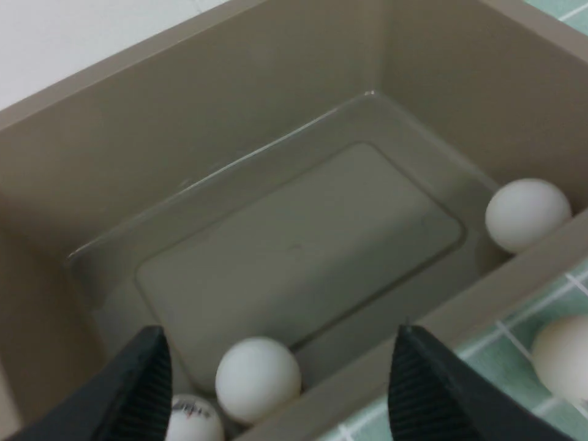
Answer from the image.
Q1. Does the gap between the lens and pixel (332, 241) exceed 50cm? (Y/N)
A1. N.

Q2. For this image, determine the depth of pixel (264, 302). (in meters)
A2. Roughly 0.291m from the viewpoint.

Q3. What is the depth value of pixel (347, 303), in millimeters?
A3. Around 286mm.

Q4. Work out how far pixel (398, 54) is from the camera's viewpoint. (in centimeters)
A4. Roughly 34.1cm.

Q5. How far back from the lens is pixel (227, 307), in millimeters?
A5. Somewhere near 292mm.

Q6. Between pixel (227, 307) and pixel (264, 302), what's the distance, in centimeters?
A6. My estimate is 2.0cm.

